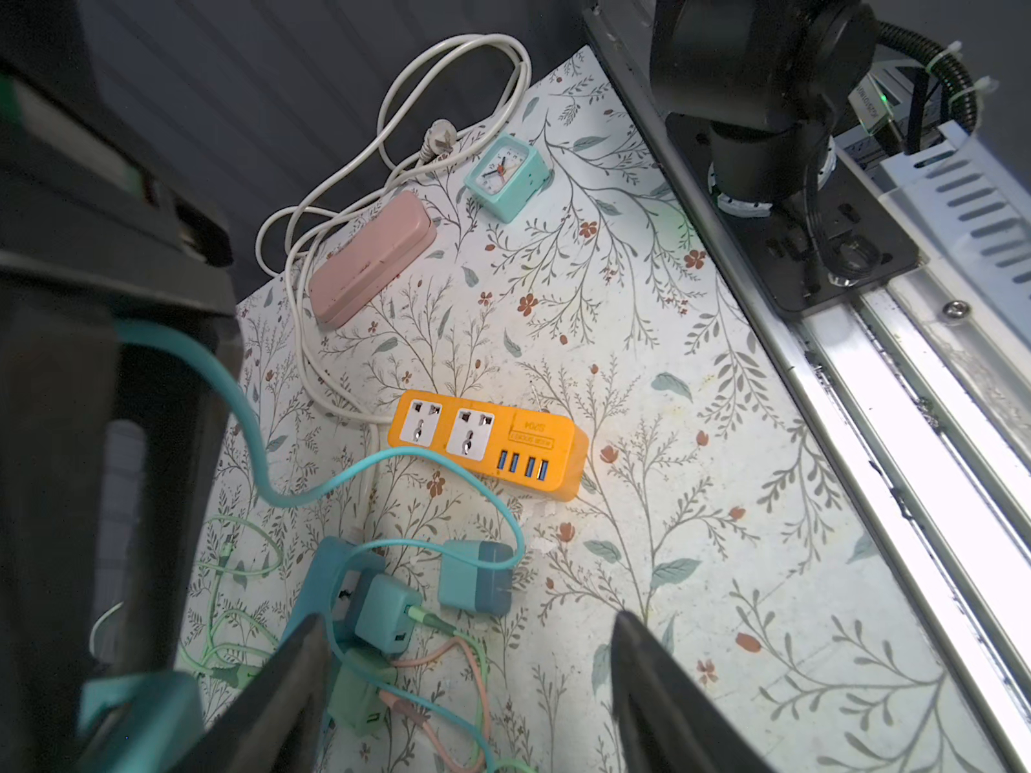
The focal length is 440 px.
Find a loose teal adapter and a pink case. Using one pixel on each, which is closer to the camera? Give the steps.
Loose teal adapter: at (474, 578), depth ≈ 28.4 cm
Pink case: at (372, 258), depth ≈ 47.0 cm
Comparison: 28.4 < 47.0
Answer: loose teal adapter
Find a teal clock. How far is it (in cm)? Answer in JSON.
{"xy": [507, 174], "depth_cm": 40.9}
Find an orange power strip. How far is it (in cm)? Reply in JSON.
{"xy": [484, 437], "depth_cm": 31.5}
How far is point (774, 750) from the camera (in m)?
0.206
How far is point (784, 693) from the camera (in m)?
0.211
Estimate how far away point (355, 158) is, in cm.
56.9
